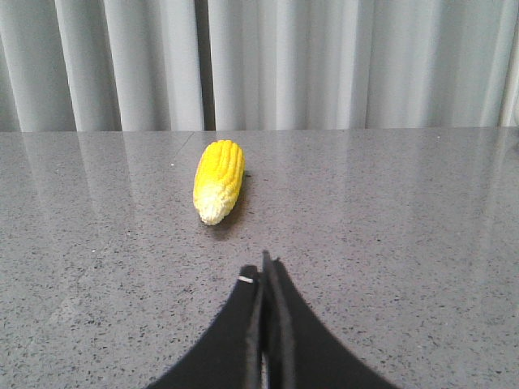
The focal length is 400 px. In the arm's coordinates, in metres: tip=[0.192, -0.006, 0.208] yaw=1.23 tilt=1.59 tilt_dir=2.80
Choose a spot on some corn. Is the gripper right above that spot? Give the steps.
Corn: pixel (219, 180)
Going straight down, the gripper lands: below the image
Error right in the image ~ -0.042 m
Error up in the image ~ 0.257 m
Image right, in the arm's axes = (cos(yaw), sin(yaw)) = (cos(1.23), sin(1.23)) = (0.334, 0.942)
Image up, in the arm's axes = (-sin(yaw), cos(yaw)) = (-0.942, 0.334)
Move = error right * image right + error up * image up = -0.042 * (0.334, 0.942) + 0.257 * (-0.942, 0.334) = (-0.256, 0.046) m
Target = tip + move = (0.192, -0.006) + (-0.256, 0.046) = (-0.064, 0.040) m
Distance to move = sqrt((-0.256)**2 + 0.046**2) = 0.260 m
Lined up (within 0.02 m)? 0.260 >= 0.02, so no
